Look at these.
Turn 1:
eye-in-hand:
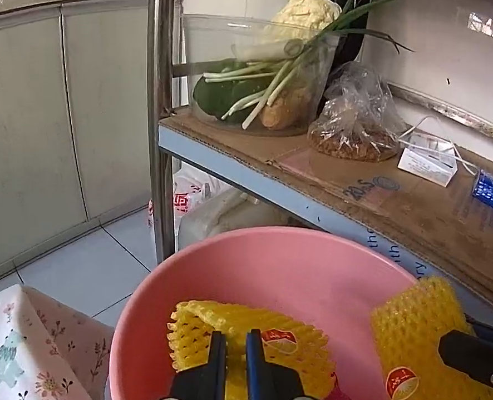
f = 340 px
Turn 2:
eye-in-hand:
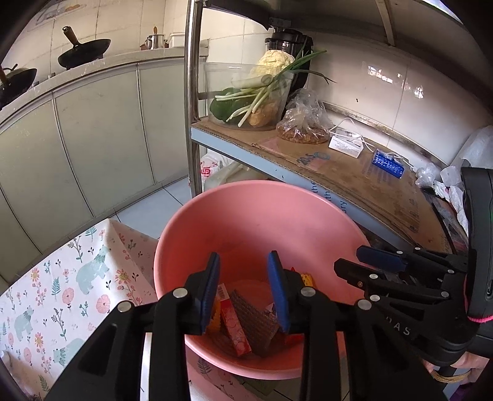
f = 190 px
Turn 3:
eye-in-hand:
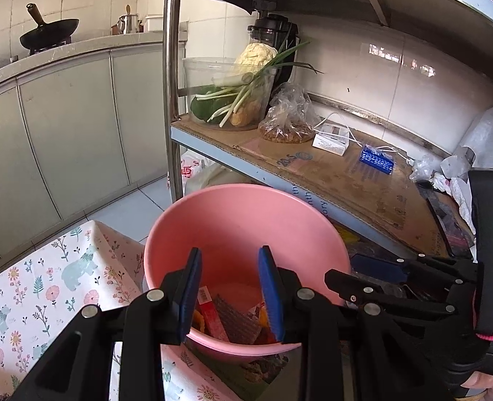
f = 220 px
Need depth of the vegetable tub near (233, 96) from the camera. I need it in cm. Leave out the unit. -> 42.5
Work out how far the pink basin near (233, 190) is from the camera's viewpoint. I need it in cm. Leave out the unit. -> 30.8
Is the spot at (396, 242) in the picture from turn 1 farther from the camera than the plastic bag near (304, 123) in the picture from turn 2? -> No
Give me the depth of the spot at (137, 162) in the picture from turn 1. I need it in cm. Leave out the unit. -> 106.1
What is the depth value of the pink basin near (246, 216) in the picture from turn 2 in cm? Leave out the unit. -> 27.1
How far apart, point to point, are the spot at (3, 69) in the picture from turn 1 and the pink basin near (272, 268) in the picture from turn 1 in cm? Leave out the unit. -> 78.3
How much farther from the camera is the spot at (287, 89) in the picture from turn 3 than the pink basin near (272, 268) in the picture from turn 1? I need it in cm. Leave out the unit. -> 21.7
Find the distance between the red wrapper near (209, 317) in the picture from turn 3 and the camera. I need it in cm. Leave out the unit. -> 32.9
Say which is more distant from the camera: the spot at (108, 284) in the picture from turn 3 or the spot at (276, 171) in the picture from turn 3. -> spot at (276, 171) in the picture from turn 3
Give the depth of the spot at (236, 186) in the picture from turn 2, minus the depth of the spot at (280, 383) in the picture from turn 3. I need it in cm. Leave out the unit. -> -5.0
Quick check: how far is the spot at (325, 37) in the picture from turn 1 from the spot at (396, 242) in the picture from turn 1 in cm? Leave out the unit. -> 27.5
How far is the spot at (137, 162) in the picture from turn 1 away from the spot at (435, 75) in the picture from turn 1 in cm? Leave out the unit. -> 87.5
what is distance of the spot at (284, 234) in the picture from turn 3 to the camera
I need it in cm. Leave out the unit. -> 33.4
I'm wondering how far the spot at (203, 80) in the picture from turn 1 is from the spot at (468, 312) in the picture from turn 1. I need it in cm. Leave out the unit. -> 40.0
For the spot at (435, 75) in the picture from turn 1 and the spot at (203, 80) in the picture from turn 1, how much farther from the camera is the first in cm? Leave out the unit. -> 12.8
